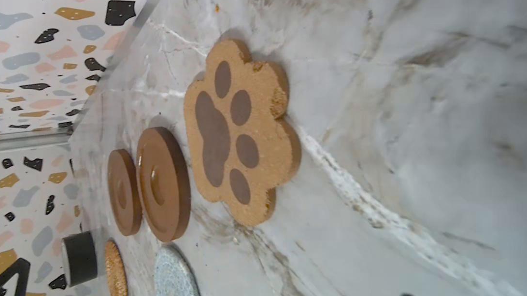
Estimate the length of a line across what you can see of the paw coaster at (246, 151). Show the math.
Real size ≈ 11.5 cm
Edge pixels: (223, 40), (258, 223)
Size in the image = sqrt((258 - 223)^2 + (223 - 40)^2) = 186 px
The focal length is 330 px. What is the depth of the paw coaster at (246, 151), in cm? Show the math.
Distance from the camera = focal length * real size / size in the image = 330 * 11.5 / 186 = 20.4 cm
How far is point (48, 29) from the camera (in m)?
0.402
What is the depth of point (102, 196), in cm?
56.4
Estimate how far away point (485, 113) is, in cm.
11.2
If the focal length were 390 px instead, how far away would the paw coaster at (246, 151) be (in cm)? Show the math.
Distance from the camera = focal length * real size / size in the image = 390 * 11.5 / 186 = 24.1 cm
